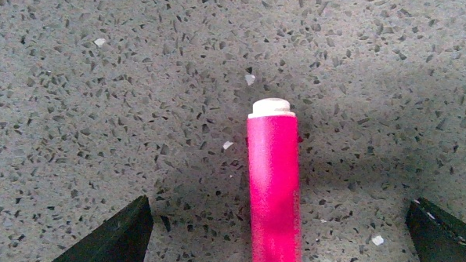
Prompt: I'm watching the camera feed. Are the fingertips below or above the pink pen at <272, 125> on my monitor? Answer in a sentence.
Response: In the image, the fingertips are below the pink pen at <272, 125>.

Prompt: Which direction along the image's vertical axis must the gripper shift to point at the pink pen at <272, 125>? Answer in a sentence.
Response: The answer is up.

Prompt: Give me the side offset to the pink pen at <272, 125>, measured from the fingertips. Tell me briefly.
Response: Looks like 0.001 m to the left.

